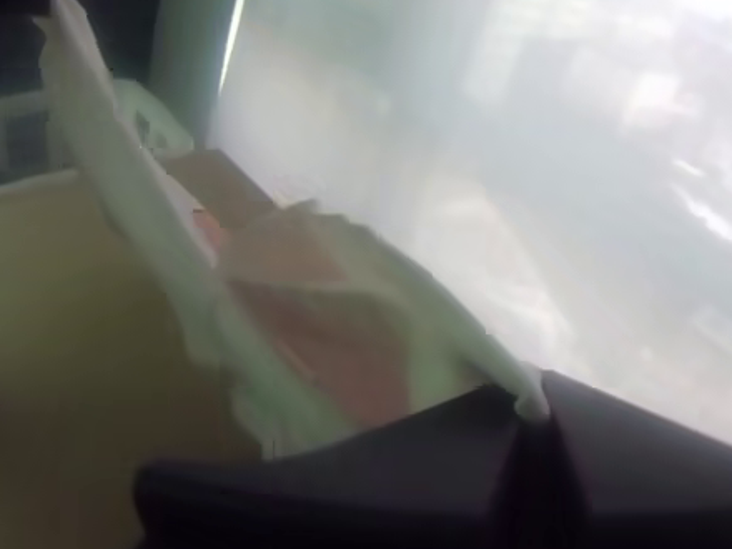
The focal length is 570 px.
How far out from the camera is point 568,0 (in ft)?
2.218

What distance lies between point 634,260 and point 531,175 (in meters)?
0.196

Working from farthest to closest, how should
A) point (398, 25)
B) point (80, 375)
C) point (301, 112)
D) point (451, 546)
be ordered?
point (301, 112), point (398, 25), point (80, 375), point (451, 546)

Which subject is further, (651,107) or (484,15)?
(484,15)

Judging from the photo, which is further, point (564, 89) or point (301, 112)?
point (301, 112)

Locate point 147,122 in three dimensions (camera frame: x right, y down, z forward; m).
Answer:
(-0.482, -0.302, 1.127)

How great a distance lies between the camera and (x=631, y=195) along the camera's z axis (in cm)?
68.9

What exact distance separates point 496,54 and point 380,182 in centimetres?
33.8

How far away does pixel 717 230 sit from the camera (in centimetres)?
61.0

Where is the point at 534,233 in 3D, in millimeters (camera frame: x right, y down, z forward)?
(250, -60, 822)

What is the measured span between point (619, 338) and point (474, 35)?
19.90 inches

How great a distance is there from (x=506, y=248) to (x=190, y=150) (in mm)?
589

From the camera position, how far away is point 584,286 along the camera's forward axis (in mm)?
782

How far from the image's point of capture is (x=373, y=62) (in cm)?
97.6

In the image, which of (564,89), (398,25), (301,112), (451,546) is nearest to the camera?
(451,546)

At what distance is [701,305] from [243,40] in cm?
114.6

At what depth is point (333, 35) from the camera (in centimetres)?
103.8

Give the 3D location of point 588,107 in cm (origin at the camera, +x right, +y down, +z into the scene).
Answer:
(29.0, -22.6, 70.0)

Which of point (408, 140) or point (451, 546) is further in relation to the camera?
point (408, 140)

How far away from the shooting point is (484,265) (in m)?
0.908

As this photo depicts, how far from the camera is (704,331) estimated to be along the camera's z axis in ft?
2.166

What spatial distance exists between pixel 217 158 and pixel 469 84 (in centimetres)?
46.7

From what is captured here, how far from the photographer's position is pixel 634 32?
619mm
